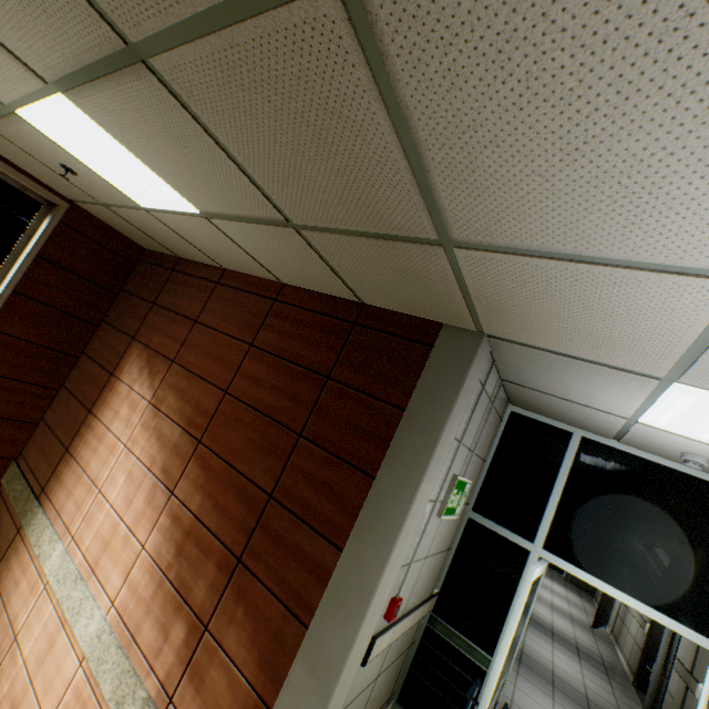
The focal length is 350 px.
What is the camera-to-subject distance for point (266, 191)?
1899 millimetres

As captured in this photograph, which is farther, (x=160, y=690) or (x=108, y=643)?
(x=108, y=643)

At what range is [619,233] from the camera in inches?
44.0

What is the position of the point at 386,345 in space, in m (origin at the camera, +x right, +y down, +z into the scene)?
(0.24, -0.07, 2.74)

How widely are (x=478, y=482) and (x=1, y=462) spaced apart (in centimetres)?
594

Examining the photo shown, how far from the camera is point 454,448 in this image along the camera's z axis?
2.73m

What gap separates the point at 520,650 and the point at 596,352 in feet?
22.8

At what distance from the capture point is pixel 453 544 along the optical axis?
12.3 feet

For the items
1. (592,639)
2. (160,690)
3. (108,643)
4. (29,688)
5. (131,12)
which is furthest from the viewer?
(592,639)

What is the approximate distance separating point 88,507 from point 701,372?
198 inches

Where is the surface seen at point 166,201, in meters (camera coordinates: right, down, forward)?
(-1.47, -1.20, 2.78)

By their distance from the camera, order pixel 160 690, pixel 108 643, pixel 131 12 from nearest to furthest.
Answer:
pixel 131 12
pixel 160 690
pixel 108 643

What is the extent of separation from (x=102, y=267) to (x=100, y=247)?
0.26 metres

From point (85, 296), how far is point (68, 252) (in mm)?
588

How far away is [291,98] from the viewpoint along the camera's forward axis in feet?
3.95

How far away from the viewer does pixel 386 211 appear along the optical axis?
5.17 ft

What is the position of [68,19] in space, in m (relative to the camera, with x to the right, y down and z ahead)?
(-1.08, -1.27, 1.34)

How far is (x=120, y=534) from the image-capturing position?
10.8 feet

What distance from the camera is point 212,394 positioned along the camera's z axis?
3426 mm

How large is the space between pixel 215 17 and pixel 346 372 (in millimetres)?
2125

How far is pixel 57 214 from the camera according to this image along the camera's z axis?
4.30 m

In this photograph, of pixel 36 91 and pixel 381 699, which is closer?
pixel 36 91

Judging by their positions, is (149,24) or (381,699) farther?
(381,699)
